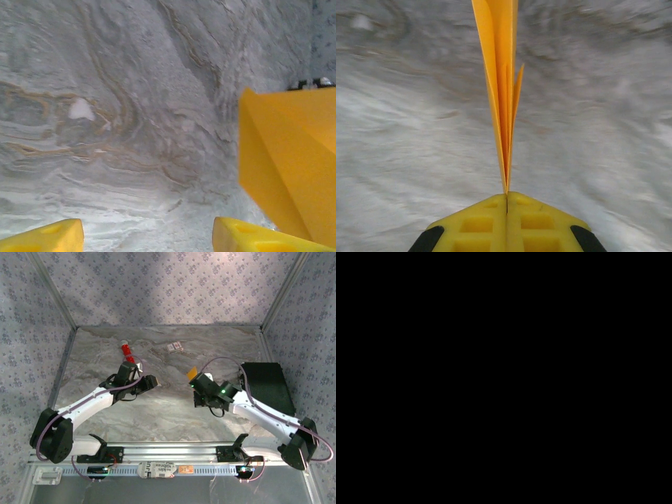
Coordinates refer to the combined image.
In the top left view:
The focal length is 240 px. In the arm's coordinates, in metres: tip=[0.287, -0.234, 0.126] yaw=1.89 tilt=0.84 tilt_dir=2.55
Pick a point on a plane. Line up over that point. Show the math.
Plane: pixel (290, 166)
Where the gripper would land: (48, 191)
Offset right in the image ≈ 0.184 m
Offset up in the image ≈ 0.015 m
Image right, in the arm's axes = (cos(yaw), sin(yaw)) = (cos(1.89), sin(1.89)) = (-0.314, 0.949)
Image up, in the arm's axes = (-sin(yaw), cos(yaw)) = (-0.949, -0.314)
Move = offset right × image right + offset up × image up = 0.184 × (-0.314, 0.949) + 0.015 × (-0.949, -0.314) = (-0.072, 0.170) m
Target = tip + move = (0.287, -0.234) + (-0.072, 0.170) = (0.215, -0.064) m
Length of the move = √((-0.072)² + 0.170²) = 0.185 m
Lined up already (within 0.02 m)? 0.185 ≥ 0.02, so no
